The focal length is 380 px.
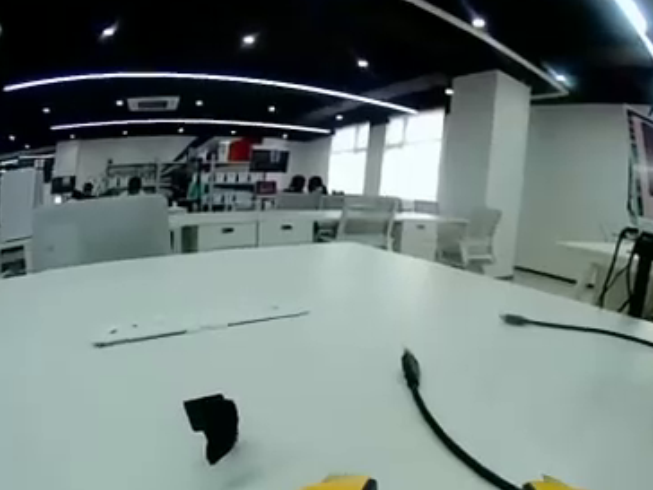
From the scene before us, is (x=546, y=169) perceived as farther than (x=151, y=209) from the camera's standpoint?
Yes

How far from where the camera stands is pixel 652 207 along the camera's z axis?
478mm

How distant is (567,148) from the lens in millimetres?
4271

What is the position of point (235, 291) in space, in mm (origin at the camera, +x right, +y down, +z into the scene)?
(-150, 70, 601)

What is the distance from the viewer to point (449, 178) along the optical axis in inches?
177.47

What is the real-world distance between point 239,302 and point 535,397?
1.372ft

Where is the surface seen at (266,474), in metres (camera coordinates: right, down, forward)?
(-0.044, 0.132, 0.194)

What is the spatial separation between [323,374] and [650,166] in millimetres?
662

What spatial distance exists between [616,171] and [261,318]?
16.261 ft

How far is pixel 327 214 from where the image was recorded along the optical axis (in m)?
2.912

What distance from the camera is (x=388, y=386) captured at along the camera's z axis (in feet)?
0.982

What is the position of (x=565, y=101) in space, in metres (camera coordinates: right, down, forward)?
(3.170, -2.189, 4.276)

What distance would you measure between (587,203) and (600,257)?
9.961 feet

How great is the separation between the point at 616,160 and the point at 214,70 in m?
5.568

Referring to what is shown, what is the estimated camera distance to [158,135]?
648.8 centimetres

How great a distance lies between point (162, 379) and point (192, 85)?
6227mm

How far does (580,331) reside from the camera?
1.357ft

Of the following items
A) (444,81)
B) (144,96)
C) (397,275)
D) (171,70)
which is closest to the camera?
(397,275)

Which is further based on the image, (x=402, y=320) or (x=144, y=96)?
(x=144, y=96)

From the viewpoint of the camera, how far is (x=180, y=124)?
653.8 cm

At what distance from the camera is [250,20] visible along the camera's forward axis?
3.554 m

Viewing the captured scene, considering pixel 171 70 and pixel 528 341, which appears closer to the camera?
pixel 528 341

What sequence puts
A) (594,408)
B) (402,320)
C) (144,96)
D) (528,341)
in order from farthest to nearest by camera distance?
1. (144,96)
2. (402,320)
3. (528,341)
4. (594,408)
